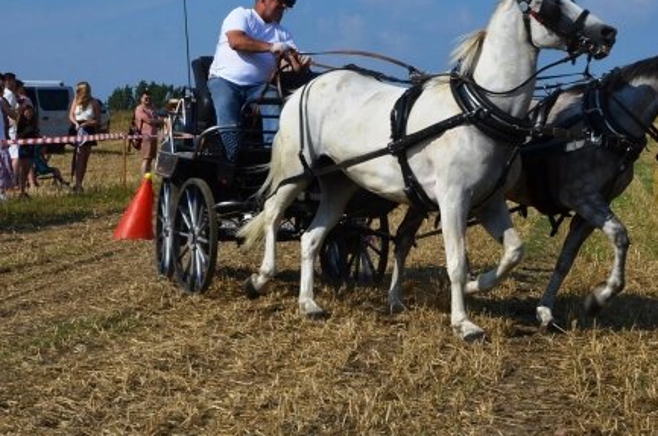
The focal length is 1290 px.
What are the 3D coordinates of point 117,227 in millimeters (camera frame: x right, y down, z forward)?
(-2452, 102, 15183)

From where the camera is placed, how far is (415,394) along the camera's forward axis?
668 cm

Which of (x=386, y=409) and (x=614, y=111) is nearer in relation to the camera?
(x=386, y=409)

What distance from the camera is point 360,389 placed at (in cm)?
675

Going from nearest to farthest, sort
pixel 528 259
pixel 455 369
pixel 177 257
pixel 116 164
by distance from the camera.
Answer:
pixel 455 369
pixel 177 257
pixel 528 259
pixel 116 164

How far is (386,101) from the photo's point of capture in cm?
883

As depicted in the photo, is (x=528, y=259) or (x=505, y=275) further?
(x=528, y=259)

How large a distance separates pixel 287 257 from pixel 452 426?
22.3 ft

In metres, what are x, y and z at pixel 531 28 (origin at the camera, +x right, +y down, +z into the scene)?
(1.26, -1.19, 7.98)

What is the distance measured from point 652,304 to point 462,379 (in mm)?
3501

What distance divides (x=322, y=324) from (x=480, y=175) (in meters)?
1.57

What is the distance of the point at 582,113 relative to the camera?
28.9 ft

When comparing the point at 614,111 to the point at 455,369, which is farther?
the point at 614,111

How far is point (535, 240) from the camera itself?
50.2 feet

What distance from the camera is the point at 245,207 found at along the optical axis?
1000cm

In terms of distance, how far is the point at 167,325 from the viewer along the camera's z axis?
28.6ft

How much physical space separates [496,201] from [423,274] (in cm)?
333

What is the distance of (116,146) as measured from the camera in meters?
43.0

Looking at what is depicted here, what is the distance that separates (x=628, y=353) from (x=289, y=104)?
10.3ft

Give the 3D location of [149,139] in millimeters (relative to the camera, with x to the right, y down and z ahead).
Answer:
(-3206, -1420, 23275)

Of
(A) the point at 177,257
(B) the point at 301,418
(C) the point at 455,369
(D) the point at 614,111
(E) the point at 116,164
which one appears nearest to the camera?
(B) the point at 301,418

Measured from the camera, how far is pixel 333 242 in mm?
10901

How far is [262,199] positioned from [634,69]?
9.59 ft
